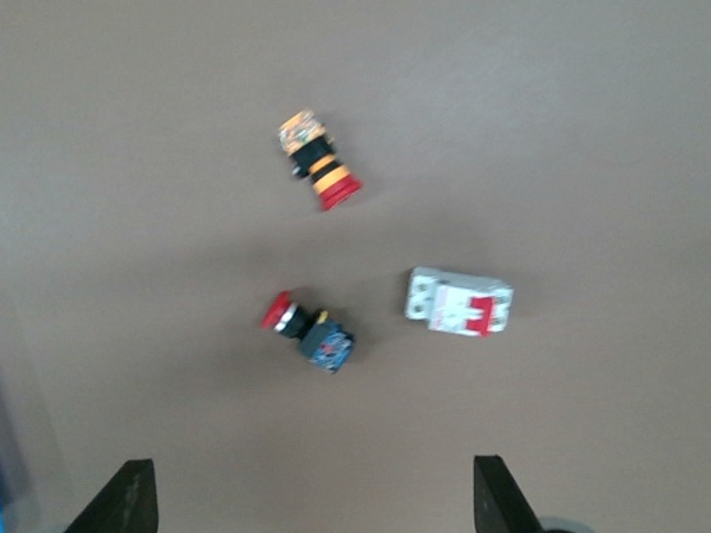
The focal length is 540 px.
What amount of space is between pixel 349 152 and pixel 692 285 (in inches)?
12.33

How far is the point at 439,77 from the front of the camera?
43.7 cm

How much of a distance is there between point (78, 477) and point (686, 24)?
673 millimetres

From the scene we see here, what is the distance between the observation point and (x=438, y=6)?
1.401ft

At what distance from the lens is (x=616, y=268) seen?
460mm

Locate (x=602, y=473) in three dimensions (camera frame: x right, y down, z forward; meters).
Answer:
(0.230, 0.192, 0.498)

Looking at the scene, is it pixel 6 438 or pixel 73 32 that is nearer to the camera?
pixel 73 32

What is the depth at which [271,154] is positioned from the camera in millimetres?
456

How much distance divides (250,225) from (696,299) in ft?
1.277

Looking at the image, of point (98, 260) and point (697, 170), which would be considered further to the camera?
point (98, 260)

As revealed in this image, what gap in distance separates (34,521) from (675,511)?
629 millimetres

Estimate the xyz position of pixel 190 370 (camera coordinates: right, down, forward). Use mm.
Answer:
(-153, 96, 498)

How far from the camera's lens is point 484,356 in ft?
1.578

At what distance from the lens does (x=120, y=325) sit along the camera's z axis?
1.614 ft

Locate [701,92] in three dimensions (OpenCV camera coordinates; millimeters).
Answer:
(276, -138, 430)

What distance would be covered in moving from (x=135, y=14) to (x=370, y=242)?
26.9 centimetres

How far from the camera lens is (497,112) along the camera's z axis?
440 millimetres

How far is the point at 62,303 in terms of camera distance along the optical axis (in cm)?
49.0

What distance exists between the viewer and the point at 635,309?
18.36 inches

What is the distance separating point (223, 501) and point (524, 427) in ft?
0.975

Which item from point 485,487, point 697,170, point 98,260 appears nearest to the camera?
point 485,487

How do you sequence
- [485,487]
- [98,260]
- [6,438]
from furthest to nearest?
[6,438], [98,260], [485,487]

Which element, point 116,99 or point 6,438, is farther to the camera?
point 6,438
